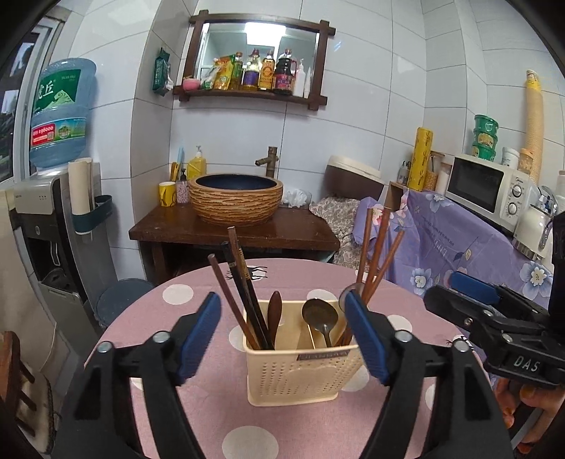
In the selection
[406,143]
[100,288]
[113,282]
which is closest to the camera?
[100,288]

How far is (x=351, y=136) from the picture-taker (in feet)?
3.48

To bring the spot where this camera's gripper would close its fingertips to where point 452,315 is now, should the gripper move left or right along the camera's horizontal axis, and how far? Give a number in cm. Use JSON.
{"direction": "right", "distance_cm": 10.5}

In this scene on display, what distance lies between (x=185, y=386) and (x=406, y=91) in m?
1.60

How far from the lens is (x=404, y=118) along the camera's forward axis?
102.7cm

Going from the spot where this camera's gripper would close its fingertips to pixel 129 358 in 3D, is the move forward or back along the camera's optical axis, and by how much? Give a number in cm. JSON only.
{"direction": "back", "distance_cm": 6.5}

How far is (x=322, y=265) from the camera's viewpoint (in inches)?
23.95

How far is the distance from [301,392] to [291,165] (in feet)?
3.42

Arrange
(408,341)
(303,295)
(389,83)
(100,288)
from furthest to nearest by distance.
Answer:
(389,83)
(100,288)
(303,295)
(408,341)

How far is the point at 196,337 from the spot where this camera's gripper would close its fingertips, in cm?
6.1

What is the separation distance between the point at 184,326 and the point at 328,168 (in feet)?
3.31

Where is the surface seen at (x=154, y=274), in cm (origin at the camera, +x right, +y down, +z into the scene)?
(-59.7, 17.7, 87.4)

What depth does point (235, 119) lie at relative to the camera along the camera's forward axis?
95.1cm

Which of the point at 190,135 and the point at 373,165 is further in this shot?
the point at 373,165

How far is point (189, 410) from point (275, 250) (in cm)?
70.6

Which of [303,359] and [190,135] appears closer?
[303,359]

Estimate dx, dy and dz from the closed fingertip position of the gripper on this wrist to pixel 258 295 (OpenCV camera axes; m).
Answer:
(-0.053, 0.094, 0.332)

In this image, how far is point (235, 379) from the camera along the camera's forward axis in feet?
0.89

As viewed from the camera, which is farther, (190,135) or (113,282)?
(190,135)

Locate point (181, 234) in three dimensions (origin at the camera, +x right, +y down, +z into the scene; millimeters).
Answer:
(-346, -9, 683)

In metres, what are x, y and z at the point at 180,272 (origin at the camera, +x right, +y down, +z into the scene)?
(-0.462, 0.160, 0.895)

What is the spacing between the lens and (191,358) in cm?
7.7

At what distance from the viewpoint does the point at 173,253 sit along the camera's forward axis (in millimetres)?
851

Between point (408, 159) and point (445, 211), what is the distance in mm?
546

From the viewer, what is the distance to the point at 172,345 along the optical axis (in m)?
0.07

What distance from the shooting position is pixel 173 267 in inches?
33.32

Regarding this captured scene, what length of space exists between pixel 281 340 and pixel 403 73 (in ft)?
4.93
